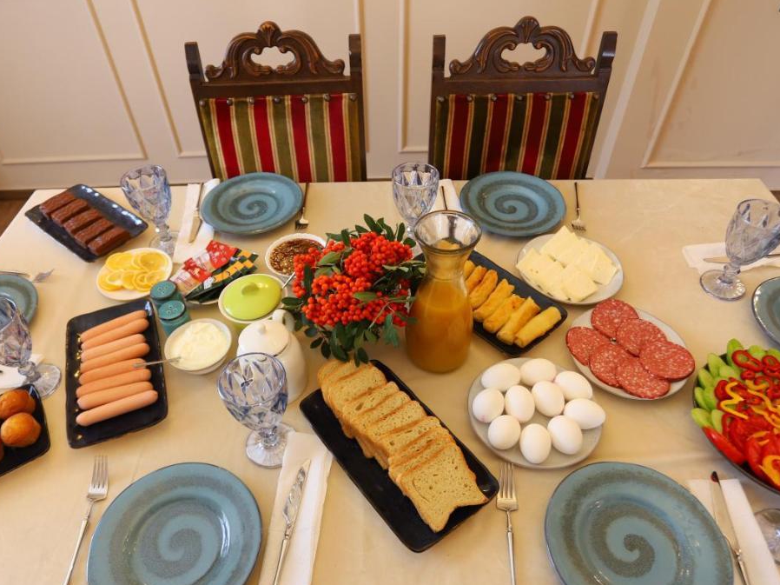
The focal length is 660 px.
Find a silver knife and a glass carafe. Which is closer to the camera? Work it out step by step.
Silver knife: at (736, 554), depth ≈ 81.8 cm
Glass carafe: at (442, 292), depth ≈ 93.0 cm
Depths: 81.8 < 93.0
Closer to the camera: silver knife
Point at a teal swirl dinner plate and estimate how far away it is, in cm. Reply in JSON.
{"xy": [639, 551], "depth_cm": 81.9}
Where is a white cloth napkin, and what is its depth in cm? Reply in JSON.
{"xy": [294, 557], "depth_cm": 83.6}
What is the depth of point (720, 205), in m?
1.318
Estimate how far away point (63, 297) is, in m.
1.194
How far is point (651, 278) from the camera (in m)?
1.177
